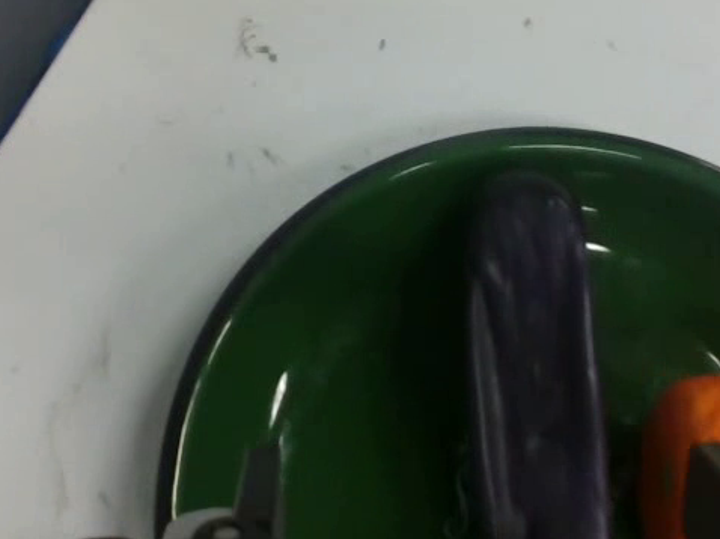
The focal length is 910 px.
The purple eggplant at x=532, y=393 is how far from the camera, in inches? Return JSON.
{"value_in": 9.6}
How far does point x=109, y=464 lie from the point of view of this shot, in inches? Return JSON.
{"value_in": 10.7}
